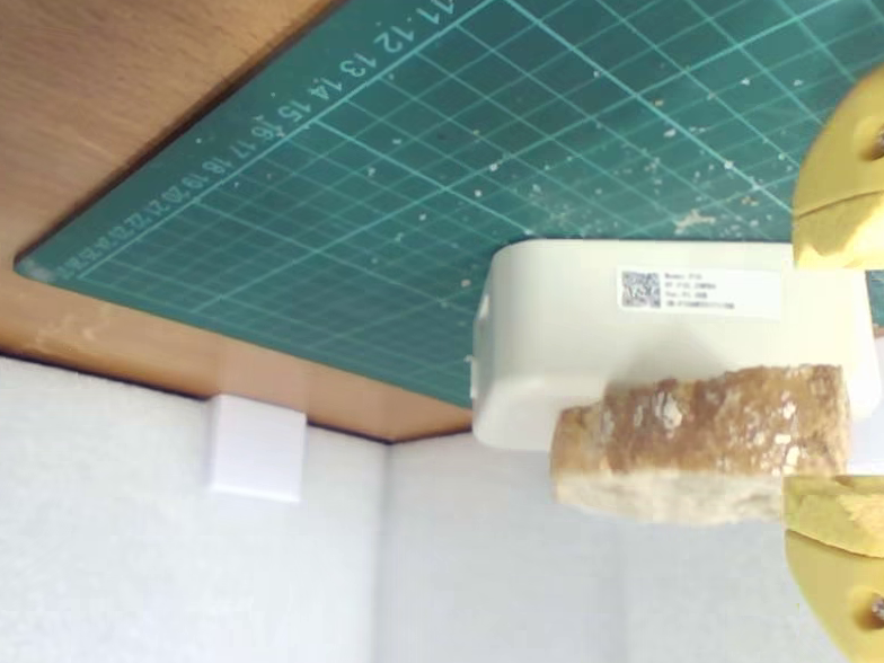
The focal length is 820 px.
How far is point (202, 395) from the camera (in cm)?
57.4
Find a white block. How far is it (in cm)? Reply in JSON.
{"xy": [258, 431], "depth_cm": 58.7}
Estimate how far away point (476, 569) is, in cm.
58.5
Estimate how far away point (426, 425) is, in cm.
62.0
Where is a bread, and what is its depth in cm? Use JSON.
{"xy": [674, 453], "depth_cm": 25.8}
